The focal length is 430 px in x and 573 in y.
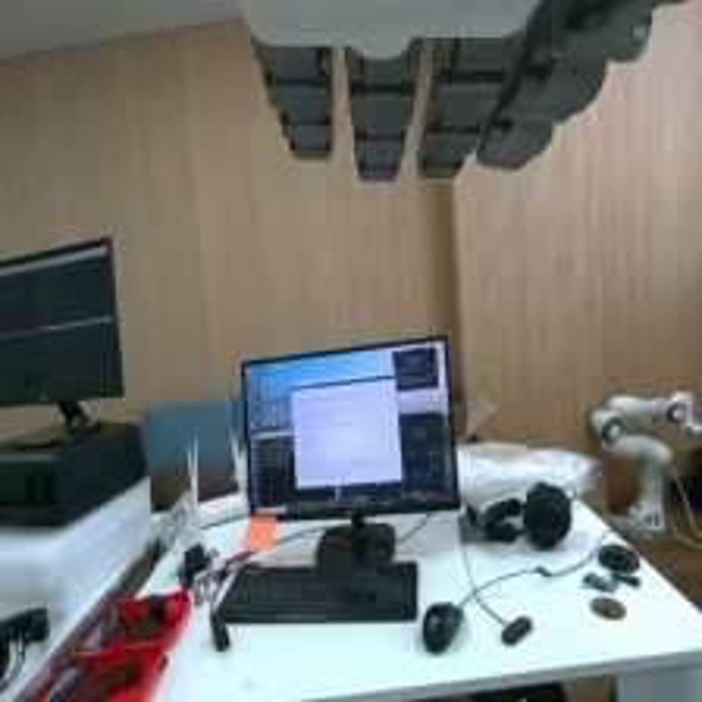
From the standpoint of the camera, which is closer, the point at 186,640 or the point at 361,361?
the point at 186,640

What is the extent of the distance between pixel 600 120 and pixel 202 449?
274.6 cm

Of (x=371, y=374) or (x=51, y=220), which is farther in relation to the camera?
(x=51, y=220)

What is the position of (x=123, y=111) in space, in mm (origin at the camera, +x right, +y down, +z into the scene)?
(-1415, -1097, 2599)

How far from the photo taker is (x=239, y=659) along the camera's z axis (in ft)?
2.694

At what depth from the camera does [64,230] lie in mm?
2620

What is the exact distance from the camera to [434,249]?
2.653 metres

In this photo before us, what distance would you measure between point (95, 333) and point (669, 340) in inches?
119.39

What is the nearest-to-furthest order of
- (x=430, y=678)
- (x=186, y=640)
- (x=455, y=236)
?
(x=430, y=678), (x=186, y=640), (x=455, y=236)

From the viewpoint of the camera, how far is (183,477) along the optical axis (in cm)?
237.8

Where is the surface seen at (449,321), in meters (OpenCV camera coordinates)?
(0.586, -0.133, 2.681)

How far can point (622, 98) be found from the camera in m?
2.509

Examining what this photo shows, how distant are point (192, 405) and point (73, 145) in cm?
141.9

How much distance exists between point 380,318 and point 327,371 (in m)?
1.589

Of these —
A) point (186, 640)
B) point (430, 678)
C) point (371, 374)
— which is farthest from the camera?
point (371, 374)

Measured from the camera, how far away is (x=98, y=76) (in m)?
2.596

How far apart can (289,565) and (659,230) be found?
2.696 metres

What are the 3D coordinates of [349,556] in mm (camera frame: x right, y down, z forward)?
(-15, 385, 1060)

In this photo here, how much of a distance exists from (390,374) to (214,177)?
1.982 m

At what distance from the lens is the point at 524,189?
2.496 meters

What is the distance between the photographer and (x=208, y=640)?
0.877 metres

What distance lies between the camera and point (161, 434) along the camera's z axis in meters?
2.523

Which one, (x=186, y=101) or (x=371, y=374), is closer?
(x=371, y=374)
